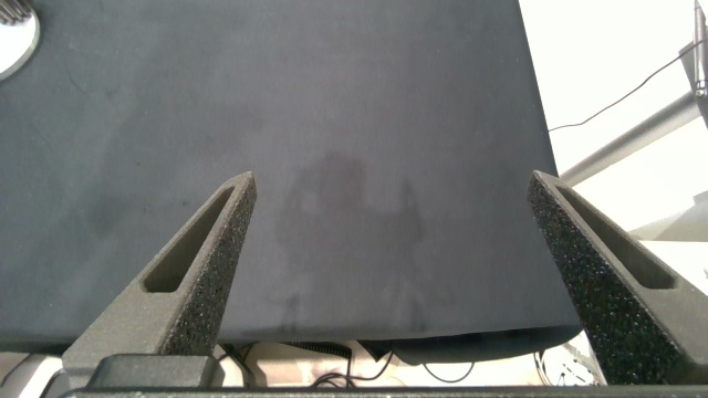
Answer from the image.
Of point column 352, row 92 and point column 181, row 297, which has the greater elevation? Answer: Point column 181, row 297.
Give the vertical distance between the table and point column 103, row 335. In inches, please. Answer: Approximately 9.4 in.
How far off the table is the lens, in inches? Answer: Approximately 12.4 in.
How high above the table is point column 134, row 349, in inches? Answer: Approximately 9.4 in.
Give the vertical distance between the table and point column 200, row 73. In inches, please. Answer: Approximately 0.0 in.
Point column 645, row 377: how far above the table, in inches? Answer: Approximately 9.5 in.
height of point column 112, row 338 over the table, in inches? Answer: Approximately 9.4 in.
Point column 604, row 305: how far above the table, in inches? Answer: Approximately 9.2 in.
